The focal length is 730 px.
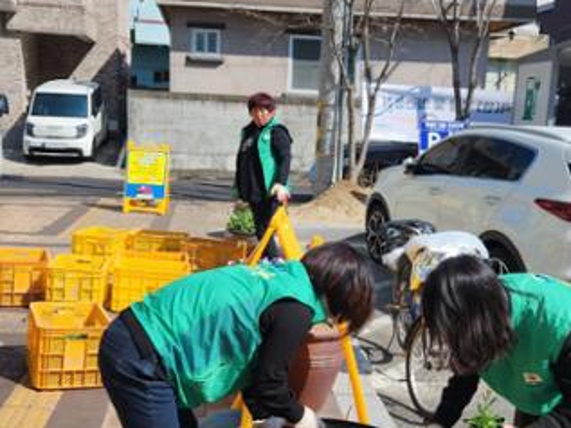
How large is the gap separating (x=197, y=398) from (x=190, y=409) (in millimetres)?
161

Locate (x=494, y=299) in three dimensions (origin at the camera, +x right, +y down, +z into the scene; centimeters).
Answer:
(60, 25, 208)

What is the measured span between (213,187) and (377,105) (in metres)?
4.15

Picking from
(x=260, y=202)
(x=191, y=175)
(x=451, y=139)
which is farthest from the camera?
(x=191, y=175)

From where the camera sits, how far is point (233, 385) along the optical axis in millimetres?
2347

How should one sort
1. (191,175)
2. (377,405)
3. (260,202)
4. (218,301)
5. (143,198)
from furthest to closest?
(191,175) → (143,198) → (260,202) → (377,405) → (218,301)

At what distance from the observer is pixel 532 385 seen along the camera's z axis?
2.45 meters

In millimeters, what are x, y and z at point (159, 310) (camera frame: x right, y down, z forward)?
(-402, 308, 2327)

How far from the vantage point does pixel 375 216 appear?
8.80m

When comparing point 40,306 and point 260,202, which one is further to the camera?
point 260,202

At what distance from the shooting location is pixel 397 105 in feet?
53.9

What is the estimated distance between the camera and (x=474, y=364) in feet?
6.97

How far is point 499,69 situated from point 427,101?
1549 cm

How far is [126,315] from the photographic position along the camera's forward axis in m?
2.38

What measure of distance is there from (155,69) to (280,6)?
52.4ft

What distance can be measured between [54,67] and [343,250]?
2383 centimetres

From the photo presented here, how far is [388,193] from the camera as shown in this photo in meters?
8.34

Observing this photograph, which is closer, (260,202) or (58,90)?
(260,202)

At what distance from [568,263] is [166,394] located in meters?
3.85

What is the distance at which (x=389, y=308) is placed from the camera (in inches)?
208

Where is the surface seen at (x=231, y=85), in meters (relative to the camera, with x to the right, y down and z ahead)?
(-1.56, -3.73, 21.27)

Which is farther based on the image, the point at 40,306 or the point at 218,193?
the point at 218,193

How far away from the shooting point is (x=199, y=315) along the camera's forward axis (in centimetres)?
226
